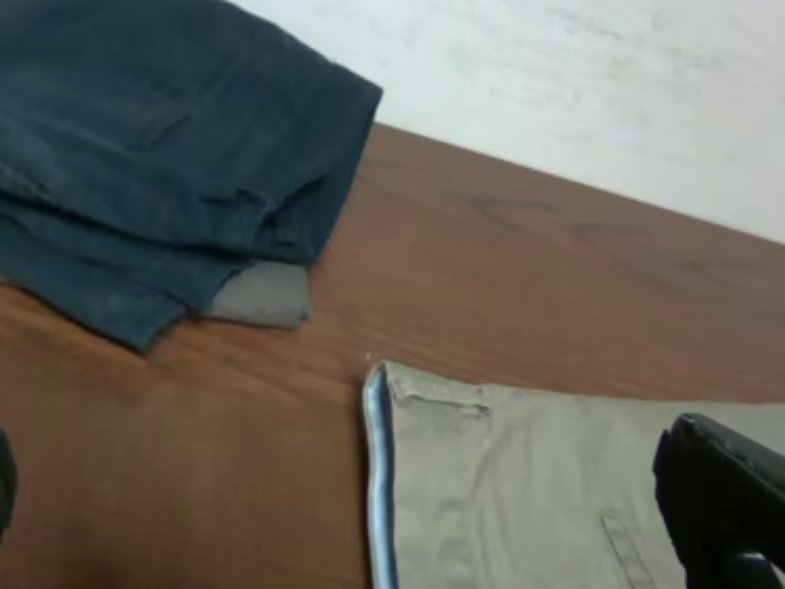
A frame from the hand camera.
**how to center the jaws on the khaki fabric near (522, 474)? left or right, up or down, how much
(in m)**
right by 0.088 meters; down by 0.179 meters

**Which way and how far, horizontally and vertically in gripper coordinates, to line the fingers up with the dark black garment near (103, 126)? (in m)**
left by 0.136 meters; down by 0.056 meters

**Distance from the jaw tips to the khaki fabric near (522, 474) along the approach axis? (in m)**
about 0.163 meters

